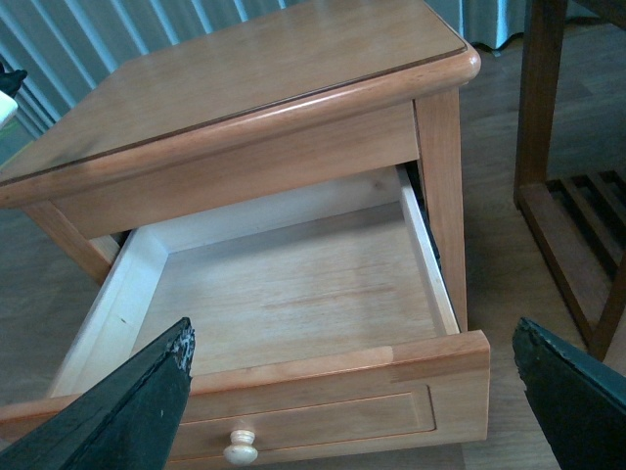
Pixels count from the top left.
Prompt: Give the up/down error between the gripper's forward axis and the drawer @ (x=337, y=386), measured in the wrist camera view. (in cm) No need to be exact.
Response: Target offset 14 cm down.

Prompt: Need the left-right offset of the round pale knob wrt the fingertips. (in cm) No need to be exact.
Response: I'd say 6 cm left.

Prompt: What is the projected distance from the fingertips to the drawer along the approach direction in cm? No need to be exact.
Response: 10 cm.

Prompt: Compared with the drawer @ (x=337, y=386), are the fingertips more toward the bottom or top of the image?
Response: The fingertips are closer to the top edge than the drawer @ (x=337, y=386).

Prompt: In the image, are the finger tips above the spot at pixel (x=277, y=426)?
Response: Yes.

